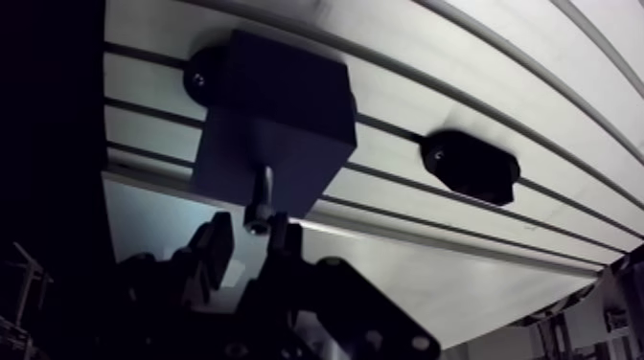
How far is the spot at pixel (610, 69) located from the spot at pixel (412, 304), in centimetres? 45.1
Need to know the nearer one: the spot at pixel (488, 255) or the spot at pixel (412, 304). spot at pixel (488, 255)
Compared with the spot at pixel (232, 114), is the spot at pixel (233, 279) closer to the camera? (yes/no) No.
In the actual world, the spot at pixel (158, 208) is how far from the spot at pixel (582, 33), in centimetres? 38.0
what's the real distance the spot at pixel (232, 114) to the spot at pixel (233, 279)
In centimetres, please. 34.0
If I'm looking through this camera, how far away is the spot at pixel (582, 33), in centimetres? 18.4
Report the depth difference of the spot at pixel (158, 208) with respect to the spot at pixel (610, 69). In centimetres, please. 12.2
